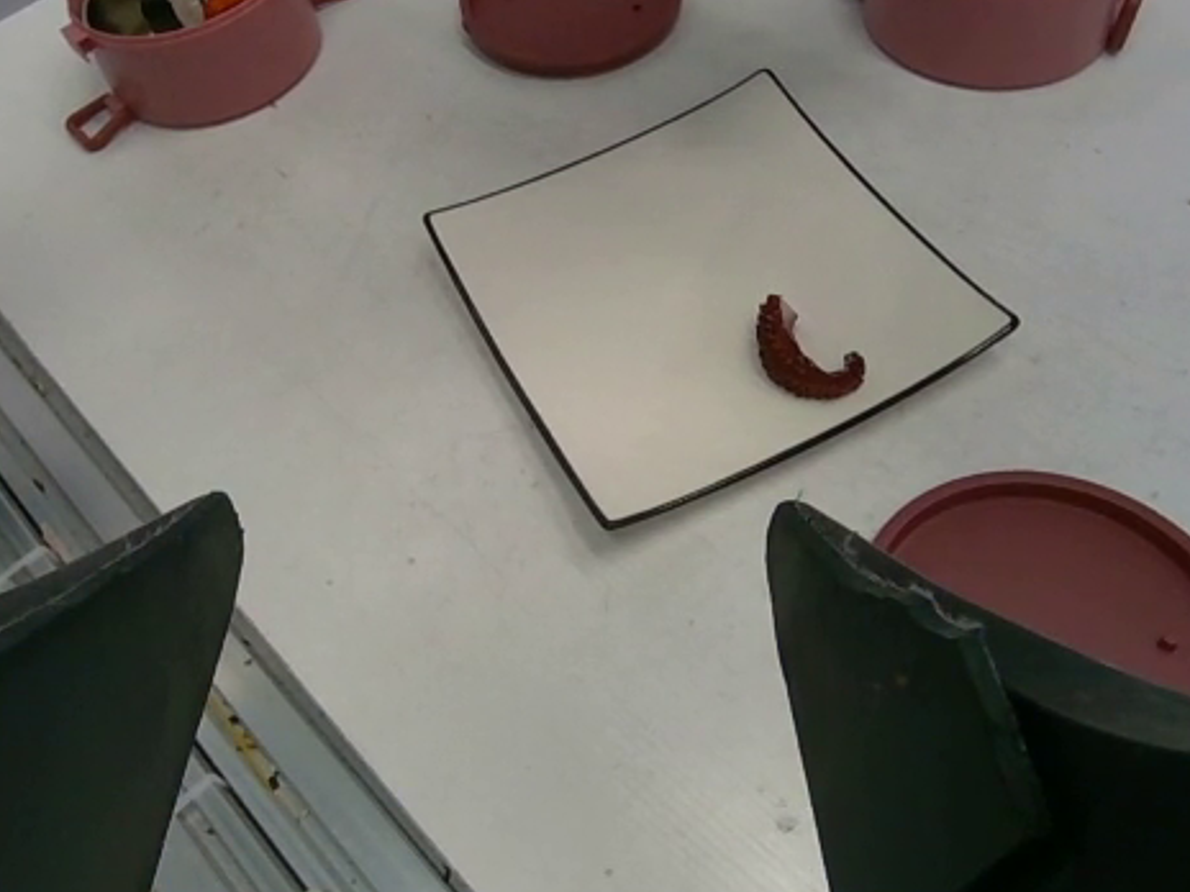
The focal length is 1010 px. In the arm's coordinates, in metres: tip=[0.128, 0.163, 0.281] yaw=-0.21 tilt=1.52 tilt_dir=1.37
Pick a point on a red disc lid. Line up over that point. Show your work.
Red disc lid: pixel (1057, 552)
Spot straight below the gripper: (615, 888)
Gap right in the picture ~ 0.186 m
Gap up in the picture ~ 0.124 m
Picture right, in the arm's axes = (cos(yaw), sin(yaw)) = (cos(-0.21), sin(-0.21)) = (0.978, -0.208)
Picture up, in the arm's axes = (-sin(yaw), cos(yaw)) = (0.208, 0.978)
Move = gap right * picture right + gap up * picture up = 0.186 * (0.978, -0.208) + 0.124 * (0.208, 0.978) = (0.208, 0.083) m
Goal = tip + move = (0.128, 0.163) + (0.208, 0.083) = (0.336, 0.246) m
Length of the move = sqrt(0.208**2 + 0.083**2) = 0.224 m
Lined up before the move (within 0.02 m)? 0.224 >= 0.02, so no
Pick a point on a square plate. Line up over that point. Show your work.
Square plate: pixel (611, 275)
Spot straight below the gripper: (615, 888)
Gap right in the picture ~ 0.008 m
Gap up in the picture ~ 0.286 m
Picture right, in the arm's axes = (cos(yaw), sin(yaw)) = (cos(-0.21), sin(-0.21)) = (0.978, -0.208)
Picture up, in the arm's axes = (-sin(yaw), cos(yaw)) = (0.208, 0.978)
Move = gap right * picture right + gap up * picture up = 0.008 * (0.978, -0.208) + 0.286 * (0.208, 0.978) = (0.067, 0.278) m
Goal = tip + move = (0.128, 0.163) + (0.067, 0.278) = (0.195, 0.441) m
Length of the move = sqrt(0.067**2 + 0.278**2) = 0.286 m
Lined up before the move (within 0.02 m)? 0.286 >= 0.02, so no
